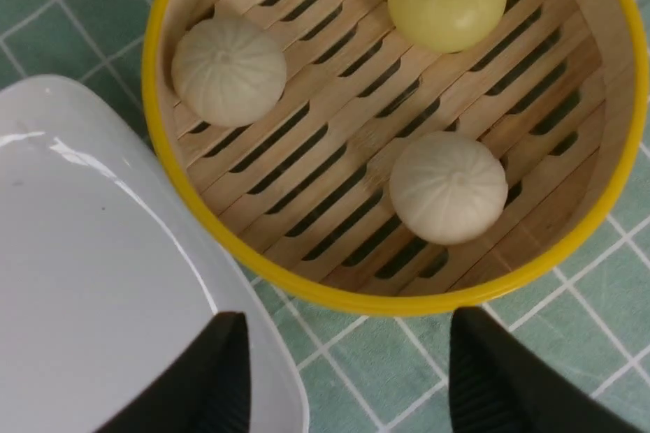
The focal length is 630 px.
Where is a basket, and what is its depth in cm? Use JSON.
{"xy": [277, 180], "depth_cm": 30.9}
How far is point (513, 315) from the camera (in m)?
0.327
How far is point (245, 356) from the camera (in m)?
0.114
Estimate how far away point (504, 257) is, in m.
0.296
